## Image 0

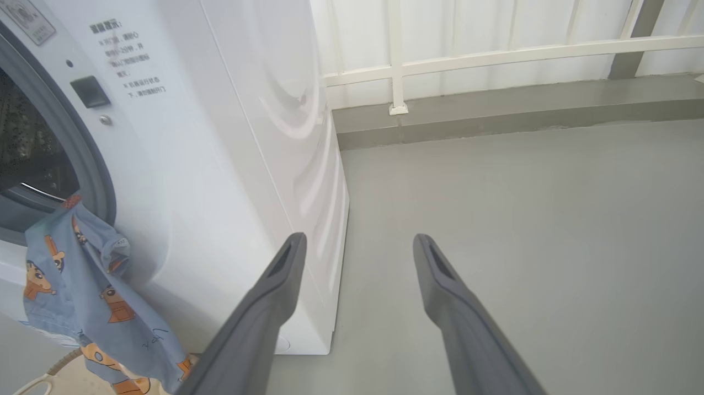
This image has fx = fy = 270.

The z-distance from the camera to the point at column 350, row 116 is 1.20 m.
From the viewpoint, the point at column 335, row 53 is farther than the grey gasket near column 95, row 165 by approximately 0.80 m.
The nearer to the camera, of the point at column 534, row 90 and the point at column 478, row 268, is the point at column 478, row 268.
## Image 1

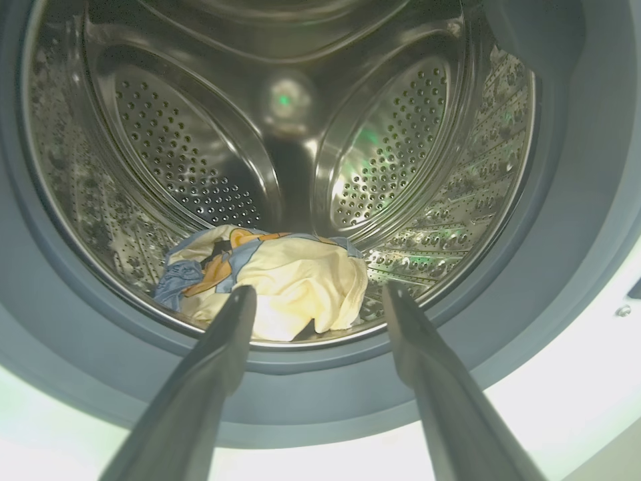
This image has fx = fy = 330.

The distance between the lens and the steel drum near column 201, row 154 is 0.48 m.
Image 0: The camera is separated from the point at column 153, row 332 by 0.32 m.
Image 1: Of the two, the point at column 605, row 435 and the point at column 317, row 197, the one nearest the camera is the point at column 605, row 435.
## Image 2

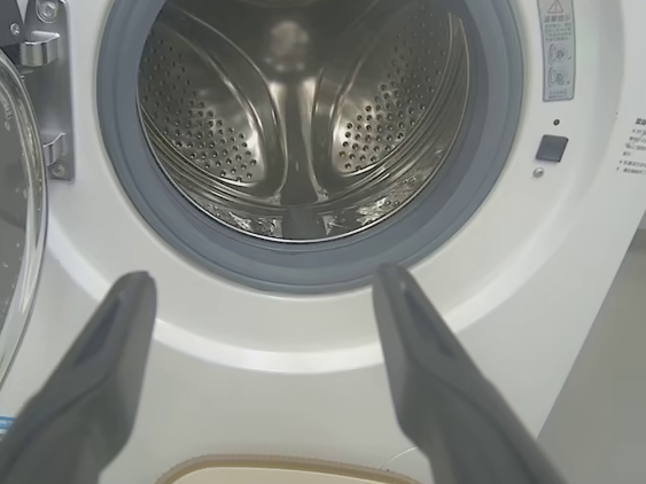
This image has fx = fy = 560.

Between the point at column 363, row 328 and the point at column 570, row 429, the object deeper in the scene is the point at column 570, row 429.
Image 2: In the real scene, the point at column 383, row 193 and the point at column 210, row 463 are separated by 0.31 m, point to point.
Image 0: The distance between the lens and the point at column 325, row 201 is 0.52 m.
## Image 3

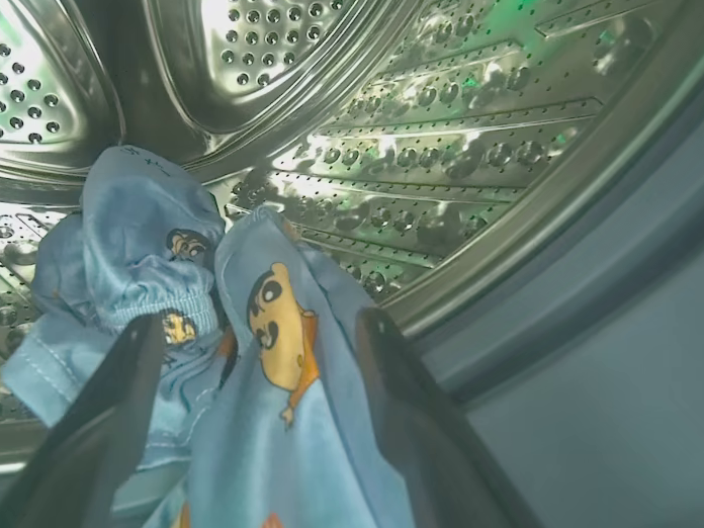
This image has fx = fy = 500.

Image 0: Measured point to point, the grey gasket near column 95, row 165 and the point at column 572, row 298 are 0.72 m apart.
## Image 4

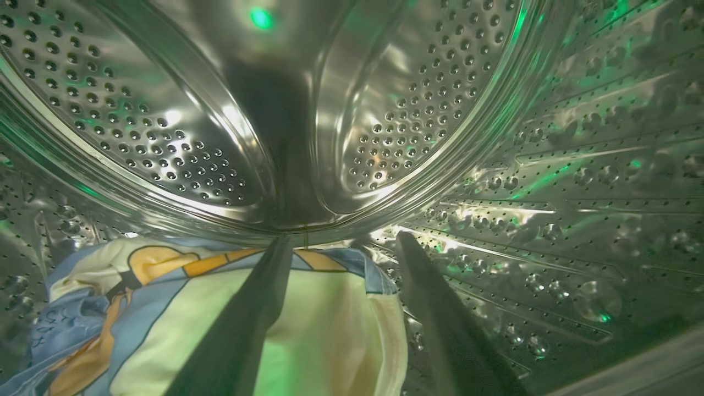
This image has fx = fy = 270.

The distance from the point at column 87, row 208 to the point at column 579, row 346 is 0.43 m.
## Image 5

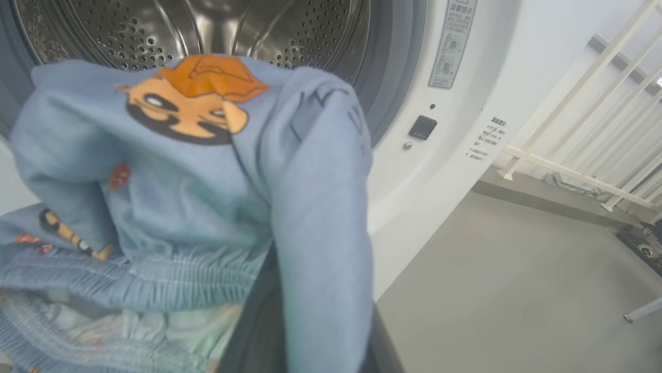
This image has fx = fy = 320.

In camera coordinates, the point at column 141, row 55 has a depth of 0.54 m.
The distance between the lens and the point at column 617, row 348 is 0.97 m.
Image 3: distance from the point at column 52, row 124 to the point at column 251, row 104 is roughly 0.16 m
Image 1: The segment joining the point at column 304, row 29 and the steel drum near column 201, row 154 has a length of 0.22 m.
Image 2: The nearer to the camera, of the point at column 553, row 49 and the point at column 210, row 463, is the point at column 553, row 49.
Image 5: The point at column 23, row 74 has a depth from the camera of 0.24 m.
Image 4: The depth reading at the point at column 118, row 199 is 0.29 m.
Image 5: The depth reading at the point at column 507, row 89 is 0.29 m.
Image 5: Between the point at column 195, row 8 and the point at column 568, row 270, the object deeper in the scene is the point at column 568, row 270.
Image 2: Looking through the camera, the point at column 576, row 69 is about 0.46 m away.
